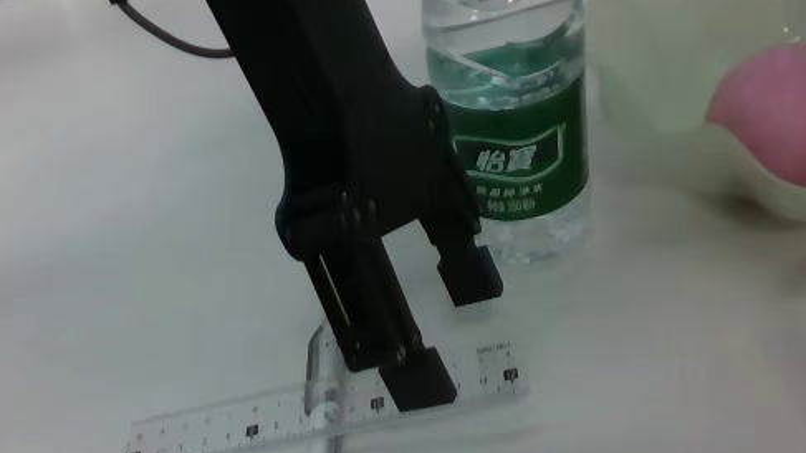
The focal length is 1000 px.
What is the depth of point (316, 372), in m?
0.394
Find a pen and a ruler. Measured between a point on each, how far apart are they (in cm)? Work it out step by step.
Pen: at (325, 367), depth ~ 39.4 cm
Ruler: at (267, 420), depth ~ 39.1 cm
Difference in the image plane ~ 3.1 cm
Depth difference = 39.4 - 39.1 = 0.3 cm
Total distance = sqrt(difference in the image plane**2 + depth difference**2) = sqrt(3.1**2 + 0.3**2) = 3.1 cm
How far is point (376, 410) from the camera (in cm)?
38.0
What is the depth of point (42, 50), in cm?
69.0
